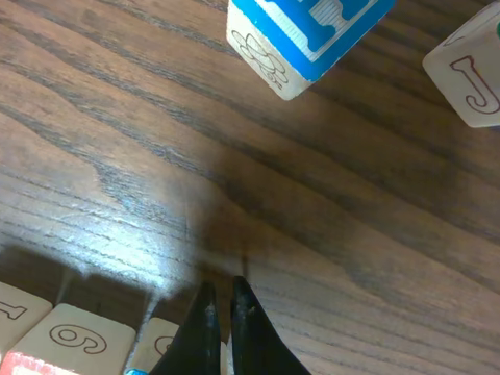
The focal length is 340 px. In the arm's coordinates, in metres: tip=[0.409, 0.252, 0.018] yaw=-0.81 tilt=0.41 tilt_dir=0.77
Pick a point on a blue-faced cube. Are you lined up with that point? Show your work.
Blue-faced cube: at (291, 35)
Where the gripper would land: (214, 283)
Offset right in the image ~ 0.019 m
Offset up in the image ~ 0.072 m
Image right, in the arm's axes = (cos(yaw), sin(yaw)) = (cos(-0.81), sin(-0.81)) = (0.689, -0.724)
Image up, in the arm's axes = (-sin(yaw), cos(yaw)) = (0.724, 0.689)
Move = offset right * image right + offset up * image up = 0.019 * (0.689, -0.724) + 0.072 * (0.724, 0.689) = (0.065, 0.036) m
New position = tip + move = (0.409, 0.252) + (0.065, 0.036) = (0.474, 0.288) m
Distance to move = sqrt(0.065**2 + 0.036**2) = 0.074 m
Lined up (within 0.02 m)? 0.074 >= 0.02, so no
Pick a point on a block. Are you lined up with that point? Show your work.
Block: at (486, 67)
Where the gripper would land: (214, 283)
Offset right in the image ~ 0.074 m
Offset up in the image ~ 0.068 m
Image right, in the arm's axes = (cos(yaw), sin(yaw)) = (cos(-0.81), sin(-0.81)) = (0.689, -0.724)
Image up, in the arm's axes = (-sin(yaw), cos(yaw)) = (0.724, 0.689)
Move = offset right * image right + offset up * image up = 0.074 * (0.689, -0.724) + 0.068 * (0.724, 0.689) = (0.100, -0.007) m
New position = tip + move = (0.409, 0.252) + (0.100, -0.007) = (0.509, 0.245) m
Distance to move = sqrt(0.100**2 + (-0.007)**2) = 0.100 m
Lined up (within 0.02 m)? 0.100 >= 0.02, so no
